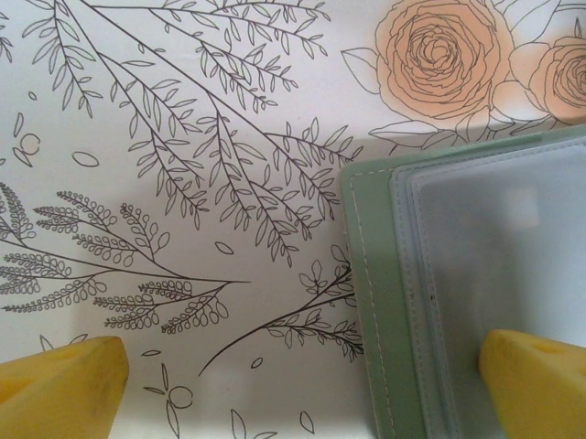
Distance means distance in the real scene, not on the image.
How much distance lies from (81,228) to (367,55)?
0.10 metres

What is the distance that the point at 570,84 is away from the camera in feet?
0.34

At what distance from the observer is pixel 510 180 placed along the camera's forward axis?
9.6 cm

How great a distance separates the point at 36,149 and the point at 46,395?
0.228 feet

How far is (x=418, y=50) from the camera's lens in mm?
103

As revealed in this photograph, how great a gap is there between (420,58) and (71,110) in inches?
4.01

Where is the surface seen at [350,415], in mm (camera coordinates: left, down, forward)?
(-15, 56, 101)

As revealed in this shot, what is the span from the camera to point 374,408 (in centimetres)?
9.5

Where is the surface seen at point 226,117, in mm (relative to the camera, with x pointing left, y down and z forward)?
(20, -29, 102)

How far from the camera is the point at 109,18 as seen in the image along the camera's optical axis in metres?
0.10

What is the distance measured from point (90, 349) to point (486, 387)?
0.10 m

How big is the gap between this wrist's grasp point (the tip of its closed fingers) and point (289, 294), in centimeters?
1.6

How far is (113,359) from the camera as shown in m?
0.09

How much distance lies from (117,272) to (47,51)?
2.64 inches

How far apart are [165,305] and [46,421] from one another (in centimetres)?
3.8

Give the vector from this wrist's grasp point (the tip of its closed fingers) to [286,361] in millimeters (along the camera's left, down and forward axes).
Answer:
(5, 6, 7)

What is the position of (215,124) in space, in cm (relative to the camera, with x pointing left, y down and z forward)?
(2.3, -2.7, 10.2)

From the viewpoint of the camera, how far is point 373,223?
0.315 ft

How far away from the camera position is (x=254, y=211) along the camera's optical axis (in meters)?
0.10

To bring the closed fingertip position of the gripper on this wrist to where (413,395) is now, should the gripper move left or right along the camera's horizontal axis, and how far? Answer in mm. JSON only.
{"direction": "right", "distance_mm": 29}

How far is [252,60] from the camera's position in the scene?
10.2cm

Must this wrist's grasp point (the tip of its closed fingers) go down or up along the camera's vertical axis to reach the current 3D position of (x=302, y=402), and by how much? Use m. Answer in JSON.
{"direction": "down", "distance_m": 0.018}
